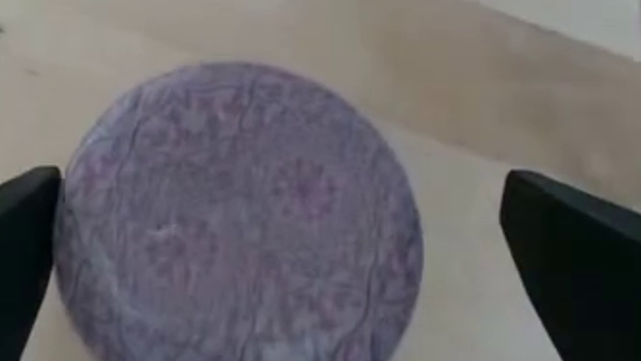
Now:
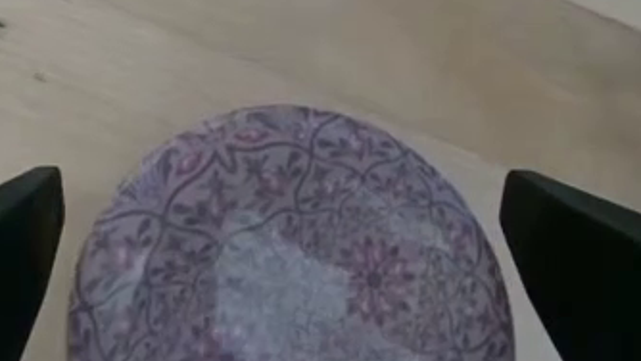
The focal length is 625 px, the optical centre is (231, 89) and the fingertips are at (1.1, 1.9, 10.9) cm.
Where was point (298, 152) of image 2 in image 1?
[241, 93]
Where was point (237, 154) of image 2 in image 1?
[191, 94]
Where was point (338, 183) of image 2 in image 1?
[274, 116]
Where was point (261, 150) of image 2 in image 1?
[211, 92]
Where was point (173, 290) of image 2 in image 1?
[138, 195]
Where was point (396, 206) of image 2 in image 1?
[321, 135]
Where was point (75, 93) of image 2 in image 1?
[63, 84]
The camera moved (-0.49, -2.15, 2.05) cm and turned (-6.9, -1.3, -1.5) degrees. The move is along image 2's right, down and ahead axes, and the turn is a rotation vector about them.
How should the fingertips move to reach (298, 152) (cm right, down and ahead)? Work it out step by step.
Match in image 1: (241, 93)
Lens distortion: small
Corrected for the turn = (241, 93) rotated by (6.9, 1.3, 1.5) degrees = (256, 18)
Parallax in y = 18 - 152 = -134 px
Pixels from centre = 18 - 89 = -71 px
Depth = (focal length × move down - pixels from centre × move ahead) / parallax = (625 × (-2.15) - (-71) × 2.05) / (-134) = (-1343.75 - (-145.55)) / (-134) = -1198.2 / (-134) = 8.9 cm
Right of the camera = (x - centre x) × depth / focal length = (298 - 231) × 8.9 / 625 = 1.0 cm
Down from the camera = (y - centre y) × depth / focal length = (152 - 89) × 8.9 / 625 = 0.9 cm
Offset = (right, down, depth) - fingertips = (1.0, 0.9, 8.9) - (1.1, 1.9, 10.9) = (-0.1, -1.0, -2.0) cm
Would the fingertips close on that exact spot? maybe
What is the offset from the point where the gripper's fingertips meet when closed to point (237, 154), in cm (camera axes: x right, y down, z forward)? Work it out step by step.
Match in image 1: (191, 94)
Lens distortion: small
Corrected for the turn = (191, 94) rotated by (6.9, 1.3, 1.5) degrees = (206, 18)
Parallax in y = 18 - 154 = -136 px
Pixels from centre = 18 - 89 = -71 px
Depth = (focal length × move down - pixels from centre × move ahead) / parallax = (625 × (-2.15) - (-71) × 2.05) / (-136) = (-1343.75 - (-145.55)) / (-136) = -1198.2 / (-136) = 8.8 cm
Right of the camera = (x - centre x) × depth / focal length = (237 - 231) × 8.8 / 625 = 0.1 cm
Down from the camera = (y - centre y) × depth / focal length = (154 - 89) × 8.8 / 625 = 0.9 cm
Offset = (right, down, depth) - fingertips = (0.1, 0.9, 8.8) - (1.1, 1.9, 10.9) = (-1.0, -1.0, -2.1) cm
Would the fingertips close on that exact spot? maybe
